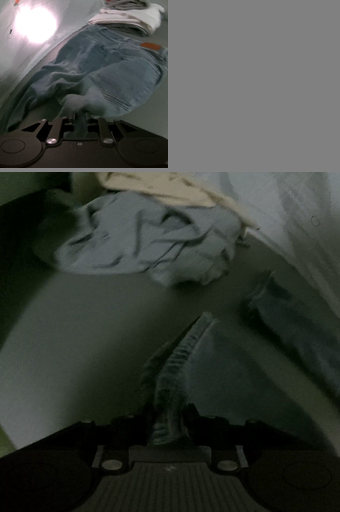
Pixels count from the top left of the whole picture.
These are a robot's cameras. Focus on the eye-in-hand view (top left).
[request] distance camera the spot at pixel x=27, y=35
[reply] approx. 41.8 centimeters
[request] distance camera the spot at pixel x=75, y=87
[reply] approx. 23.4 centimeters
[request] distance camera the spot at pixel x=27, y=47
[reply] approx. 45.7 centimeters
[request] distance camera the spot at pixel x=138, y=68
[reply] approx. 17.3 centimeters
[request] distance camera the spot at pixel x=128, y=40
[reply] approx. 27.1 centimeters
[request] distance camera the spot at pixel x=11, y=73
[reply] approx. 46.1 centimeters
